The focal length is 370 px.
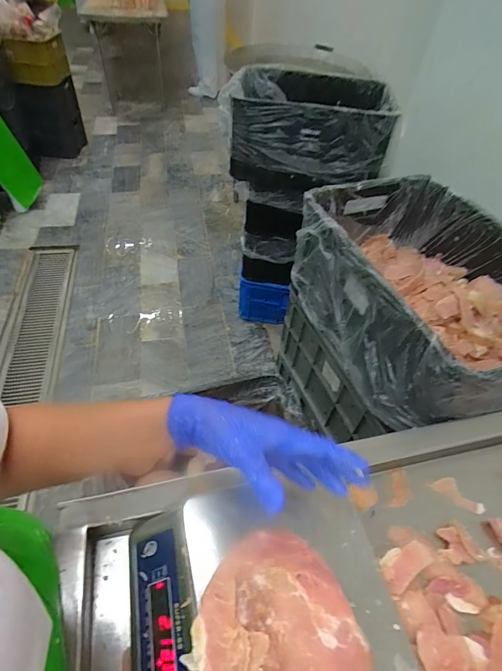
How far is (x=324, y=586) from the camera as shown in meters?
0.29

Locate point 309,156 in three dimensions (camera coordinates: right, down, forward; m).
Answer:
(0.183, -0.559, 1.145)

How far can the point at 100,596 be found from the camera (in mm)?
426

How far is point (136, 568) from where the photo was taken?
414mm

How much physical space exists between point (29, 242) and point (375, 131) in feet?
6.99

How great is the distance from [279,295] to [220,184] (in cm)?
142.0

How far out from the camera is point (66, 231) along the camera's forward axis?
2306 millimetres

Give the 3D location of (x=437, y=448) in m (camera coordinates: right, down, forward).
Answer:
(0.273, 0.165, 0.536)

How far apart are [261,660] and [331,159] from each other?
1.19 meters

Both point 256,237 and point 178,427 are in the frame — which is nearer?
point 178,427

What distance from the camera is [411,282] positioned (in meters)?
0.74

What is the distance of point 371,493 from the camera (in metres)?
0.52

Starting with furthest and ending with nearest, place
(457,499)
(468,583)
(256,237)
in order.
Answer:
(256,237) → (457,499) → (468,583)

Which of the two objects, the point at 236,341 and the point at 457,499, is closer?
the point at 457,499

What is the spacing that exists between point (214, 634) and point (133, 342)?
5.064ft

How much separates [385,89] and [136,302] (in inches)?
54.00

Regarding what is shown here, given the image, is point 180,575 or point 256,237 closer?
point 180,575

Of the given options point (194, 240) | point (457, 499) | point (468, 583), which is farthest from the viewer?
point (194, 240)

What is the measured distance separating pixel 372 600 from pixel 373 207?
2.506ft

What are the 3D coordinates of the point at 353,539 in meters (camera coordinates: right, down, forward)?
(0.109, 0.215, 0.387)

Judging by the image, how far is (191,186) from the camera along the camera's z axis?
2.67 meters

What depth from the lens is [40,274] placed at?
6.673 feet

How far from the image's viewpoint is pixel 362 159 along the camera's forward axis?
1.11m
